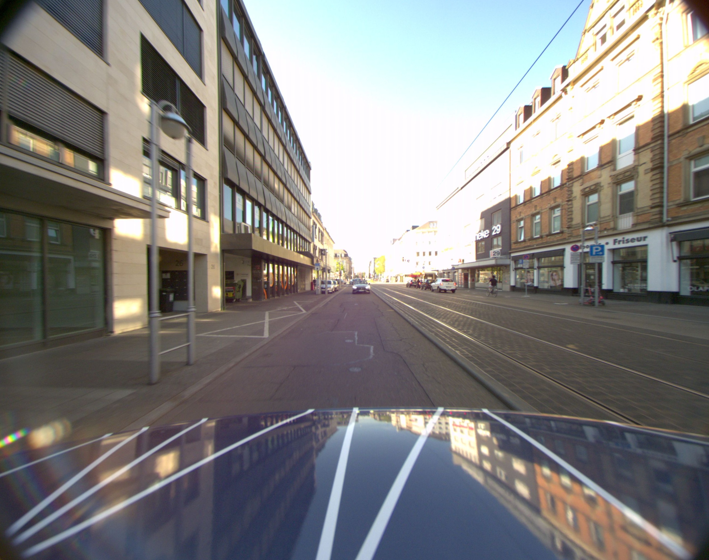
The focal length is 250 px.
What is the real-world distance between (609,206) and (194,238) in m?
24.0

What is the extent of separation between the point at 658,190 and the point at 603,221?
128 inches

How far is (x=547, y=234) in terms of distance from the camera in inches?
855

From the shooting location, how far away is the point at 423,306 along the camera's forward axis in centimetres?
1308

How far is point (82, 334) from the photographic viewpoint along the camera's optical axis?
7.19 meters

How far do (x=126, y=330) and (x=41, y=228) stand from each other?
3.10 metres

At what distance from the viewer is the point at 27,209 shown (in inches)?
206

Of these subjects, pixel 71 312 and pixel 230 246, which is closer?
pixel 71 312

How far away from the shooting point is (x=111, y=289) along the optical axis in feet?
22.3

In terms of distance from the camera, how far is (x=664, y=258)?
43.7 ft

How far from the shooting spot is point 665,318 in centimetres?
985

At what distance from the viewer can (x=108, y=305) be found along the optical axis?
22.1ft

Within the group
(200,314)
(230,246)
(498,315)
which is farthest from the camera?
(230,246)

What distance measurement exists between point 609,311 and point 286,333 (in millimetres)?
14993

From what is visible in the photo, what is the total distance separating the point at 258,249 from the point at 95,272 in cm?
657

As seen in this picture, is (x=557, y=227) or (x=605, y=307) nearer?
(x=605, y=307)

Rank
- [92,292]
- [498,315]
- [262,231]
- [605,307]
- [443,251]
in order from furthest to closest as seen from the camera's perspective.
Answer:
[443,251], [262,231], [605,307], [498,315], [92,292]

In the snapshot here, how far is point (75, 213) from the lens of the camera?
5574mm

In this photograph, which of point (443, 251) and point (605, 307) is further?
point (443, 251)

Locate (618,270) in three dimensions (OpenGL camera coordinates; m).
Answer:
(17.33, 0.62, -16.33)

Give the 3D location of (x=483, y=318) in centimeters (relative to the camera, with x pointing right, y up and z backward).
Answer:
(471, -141, -910)

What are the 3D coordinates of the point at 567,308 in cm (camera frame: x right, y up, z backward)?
(1100, -151, -1286)

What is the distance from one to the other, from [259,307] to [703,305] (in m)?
22.4
